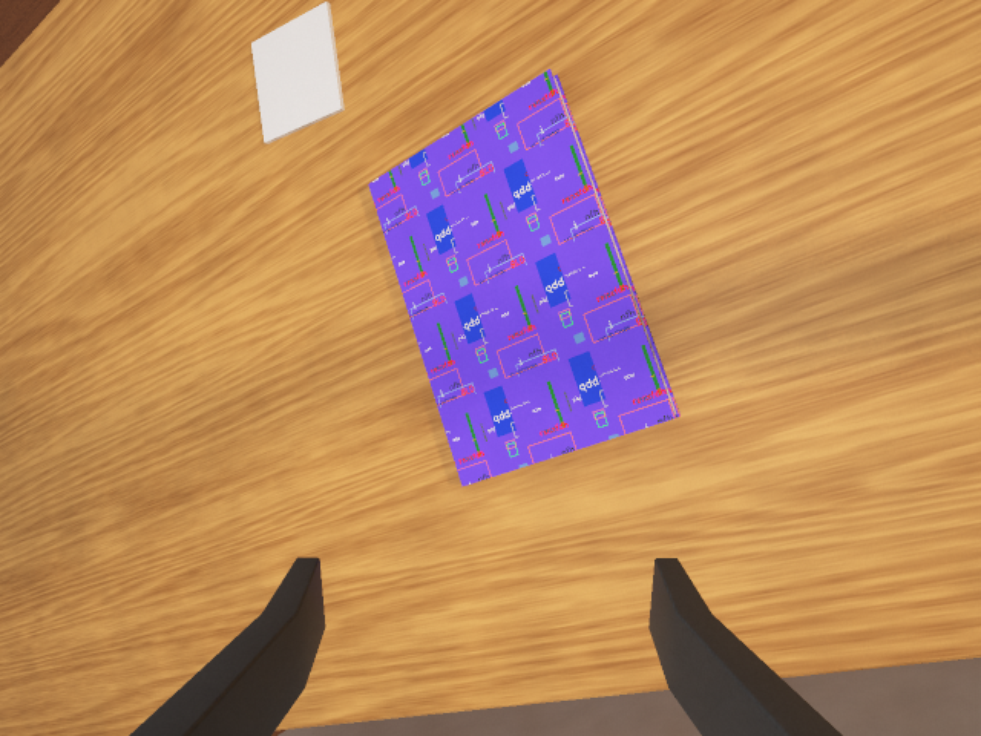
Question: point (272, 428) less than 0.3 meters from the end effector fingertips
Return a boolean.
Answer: false

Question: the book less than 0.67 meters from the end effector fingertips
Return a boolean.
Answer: true

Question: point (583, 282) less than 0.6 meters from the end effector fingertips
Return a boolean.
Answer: true

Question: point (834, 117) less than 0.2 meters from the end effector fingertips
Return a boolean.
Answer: false

